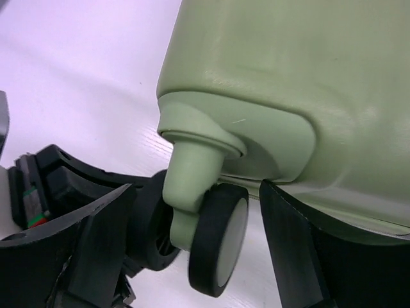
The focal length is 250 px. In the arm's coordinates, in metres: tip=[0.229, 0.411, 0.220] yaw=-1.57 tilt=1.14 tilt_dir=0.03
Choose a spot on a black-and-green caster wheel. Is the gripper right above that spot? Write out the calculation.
Black-and-green caster wheel: at (221, 240)
Going straight down, the gripper lands at: (215, 208)
Gap right in the image ≈ 0.014 m
Gap up in the image ≈ -0.027 m
Image right, in the arm's axes = (cos(yaw), sin(yaw)) = (cos(-1.57), sin(-1.57)) = (0.001, -1.000)
Image up, in the arm's axes = (-sin(yaw), cos(yaw)) = (1.000, 0.001)
Move = gap right · image right + gap up · image up = 0.014 · (0.001, -1.000) + (-0.027) · (1.000, 0.001) = (-0.027, -0.014) m
Goal = tip + move = (0.229, 0.411) + (-0.027, -0.014) = (0.202, 0.397) m
Length of the move = √((-0.027)² + (-0.014)²) = 0.030 m
Lined up (within 0.02 m)? 0.030 ≥ 0.02, so no
